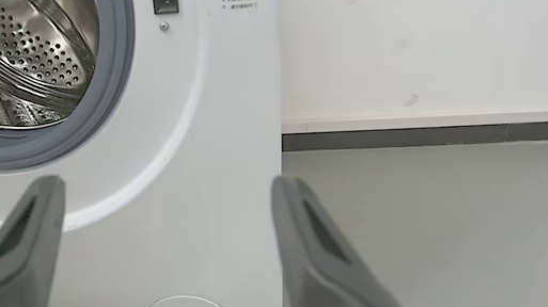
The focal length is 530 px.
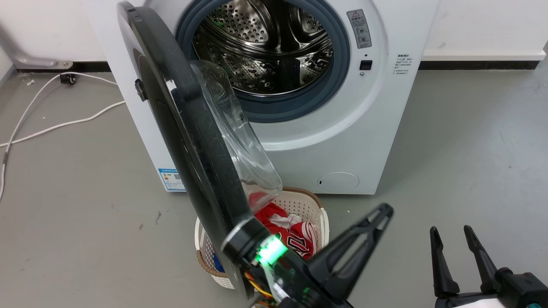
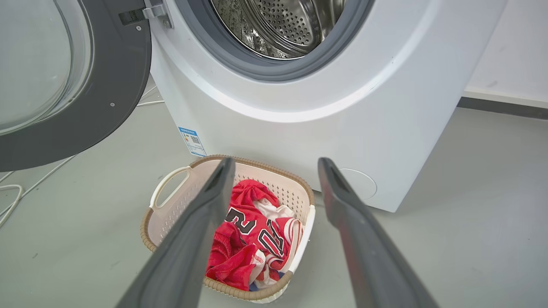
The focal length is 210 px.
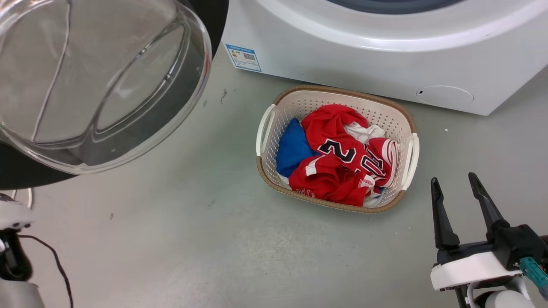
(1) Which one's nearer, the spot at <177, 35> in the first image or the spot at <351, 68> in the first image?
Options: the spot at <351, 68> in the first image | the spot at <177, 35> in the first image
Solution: the spot at <177, 35> in the first image
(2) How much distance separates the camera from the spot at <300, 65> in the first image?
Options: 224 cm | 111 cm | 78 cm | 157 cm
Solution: 111 cm
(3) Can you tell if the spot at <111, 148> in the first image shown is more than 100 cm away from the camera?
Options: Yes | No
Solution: No
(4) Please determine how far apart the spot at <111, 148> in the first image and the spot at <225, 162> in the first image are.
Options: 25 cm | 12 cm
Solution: 12 cm
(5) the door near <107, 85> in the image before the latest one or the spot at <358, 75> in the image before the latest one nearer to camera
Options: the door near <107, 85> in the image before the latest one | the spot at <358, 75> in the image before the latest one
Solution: the spot at <358, 75> in the image before the latest one
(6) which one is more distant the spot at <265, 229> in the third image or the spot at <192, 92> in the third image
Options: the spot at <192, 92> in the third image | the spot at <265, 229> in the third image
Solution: the spot at <192, 92> in the third image
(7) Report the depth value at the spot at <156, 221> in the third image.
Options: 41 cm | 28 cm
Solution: 41 cm
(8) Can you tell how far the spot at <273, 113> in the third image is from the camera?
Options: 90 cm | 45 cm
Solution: 45 cm
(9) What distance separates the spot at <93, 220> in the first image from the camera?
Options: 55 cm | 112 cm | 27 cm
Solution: 55 cm
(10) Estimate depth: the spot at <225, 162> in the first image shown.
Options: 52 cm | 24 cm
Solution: 52 cm
